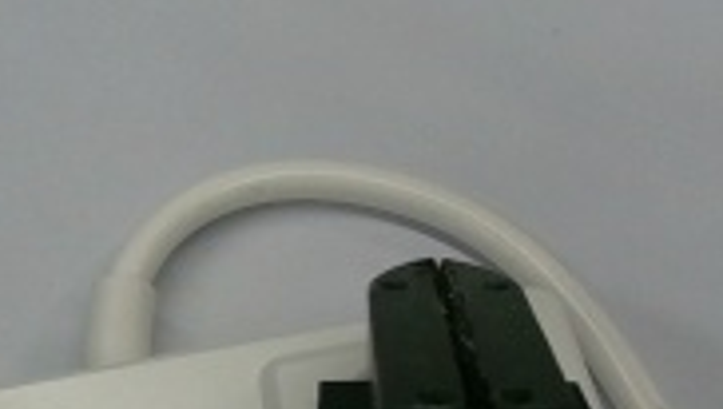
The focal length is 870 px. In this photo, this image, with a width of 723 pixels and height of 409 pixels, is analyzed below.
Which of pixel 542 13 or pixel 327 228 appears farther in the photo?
pixel 542 13

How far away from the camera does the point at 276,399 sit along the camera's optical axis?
0.359ft

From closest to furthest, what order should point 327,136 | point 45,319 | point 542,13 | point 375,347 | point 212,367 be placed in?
point 375,347 → point 212,367 → point 45,319 → point 327,136 → point 542,13

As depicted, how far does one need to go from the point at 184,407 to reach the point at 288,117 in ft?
0.244

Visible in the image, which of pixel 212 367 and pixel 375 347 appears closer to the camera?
pixel 375 347

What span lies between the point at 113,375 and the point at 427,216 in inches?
2.50

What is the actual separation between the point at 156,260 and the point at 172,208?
0.010 meters

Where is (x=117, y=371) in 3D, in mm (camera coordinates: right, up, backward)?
(-32, -22, -112)

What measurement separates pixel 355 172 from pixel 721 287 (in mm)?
67

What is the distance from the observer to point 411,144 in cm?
16.6

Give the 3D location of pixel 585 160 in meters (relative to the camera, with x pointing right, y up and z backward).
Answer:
(0.043, 0.008, -0.165)

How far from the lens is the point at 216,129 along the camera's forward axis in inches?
6.59

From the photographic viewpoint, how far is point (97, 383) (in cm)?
11.1

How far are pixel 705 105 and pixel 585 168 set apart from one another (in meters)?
0.031

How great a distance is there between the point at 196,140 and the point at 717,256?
0.098 m

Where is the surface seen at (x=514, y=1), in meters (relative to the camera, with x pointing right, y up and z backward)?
(0.033, 0.043, -0.190)

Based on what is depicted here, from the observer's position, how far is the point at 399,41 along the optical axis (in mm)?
182

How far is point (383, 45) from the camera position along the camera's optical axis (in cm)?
18.1

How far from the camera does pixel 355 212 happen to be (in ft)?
0.513

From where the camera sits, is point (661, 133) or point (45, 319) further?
point (661, 133)

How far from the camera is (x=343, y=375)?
0.101m

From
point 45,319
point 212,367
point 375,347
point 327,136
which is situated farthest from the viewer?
point 327,136

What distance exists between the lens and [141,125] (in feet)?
0.549
